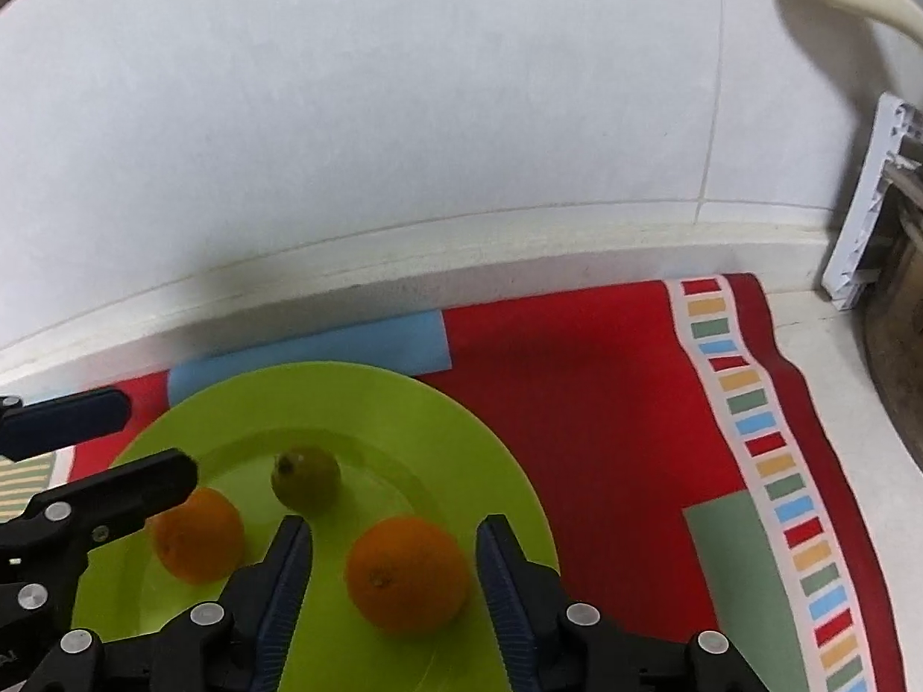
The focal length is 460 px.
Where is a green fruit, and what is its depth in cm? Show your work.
Position in the image: (306, 477)
Edges: (271, 484), (341, 480)
Apparent span = sqrt((341 - 271)^2 + (484 - 480)^2) = 70 px
True span ≈ 2.8 cm
Depth = focal length * true span / apparent span = 460 * 2.8 / 70 = 18.4 cm
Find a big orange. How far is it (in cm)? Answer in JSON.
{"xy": [408, 575], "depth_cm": 13.5}
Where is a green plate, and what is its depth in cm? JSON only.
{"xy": [461, 413], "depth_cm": 18.7}
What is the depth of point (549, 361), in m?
0.211
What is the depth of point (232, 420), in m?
0.213
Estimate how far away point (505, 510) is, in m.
0.161
